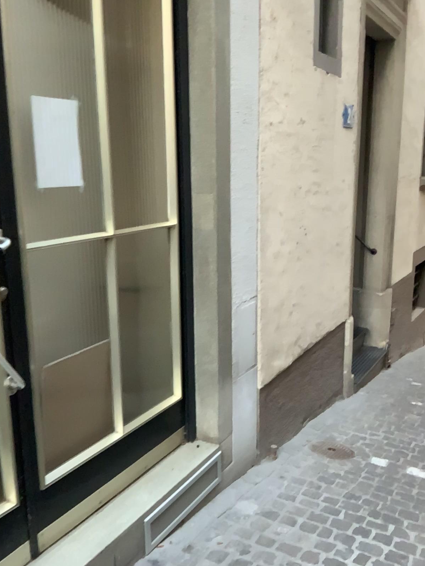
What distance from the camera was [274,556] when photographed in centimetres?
238

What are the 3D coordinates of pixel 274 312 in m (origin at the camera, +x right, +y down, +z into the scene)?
(0.35, 0.17, 3.22)

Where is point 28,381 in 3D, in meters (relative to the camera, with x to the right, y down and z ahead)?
(-0.62, 0.33, 1.93)

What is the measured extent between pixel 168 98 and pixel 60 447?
5.21 ft

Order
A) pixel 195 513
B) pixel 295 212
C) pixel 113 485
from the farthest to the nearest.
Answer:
pixel 295 212
pixel 195 513
pixel 113 485

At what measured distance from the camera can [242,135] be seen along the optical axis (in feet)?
8.93

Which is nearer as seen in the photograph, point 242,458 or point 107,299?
point 107,299

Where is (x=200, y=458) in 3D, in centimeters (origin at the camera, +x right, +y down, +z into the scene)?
(-6, 85, 276)

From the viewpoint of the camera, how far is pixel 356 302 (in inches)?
184

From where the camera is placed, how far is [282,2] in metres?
2.95

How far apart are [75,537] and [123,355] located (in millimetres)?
890

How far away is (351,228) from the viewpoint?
4.48m

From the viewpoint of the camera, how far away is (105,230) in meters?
2.21

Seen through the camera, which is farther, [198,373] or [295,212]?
[295,212]

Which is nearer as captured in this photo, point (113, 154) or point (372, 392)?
point (113, 154)

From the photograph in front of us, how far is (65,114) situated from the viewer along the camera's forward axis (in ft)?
6.60

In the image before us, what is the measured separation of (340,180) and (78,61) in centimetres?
246

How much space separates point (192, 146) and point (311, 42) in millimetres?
1435

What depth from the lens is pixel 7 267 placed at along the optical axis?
1.75 meters

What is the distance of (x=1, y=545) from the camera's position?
190 cm

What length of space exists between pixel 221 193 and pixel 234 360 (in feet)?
2.77

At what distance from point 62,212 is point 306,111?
1835 millimetres

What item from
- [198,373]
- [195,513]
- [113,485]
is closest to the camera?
[113,485]
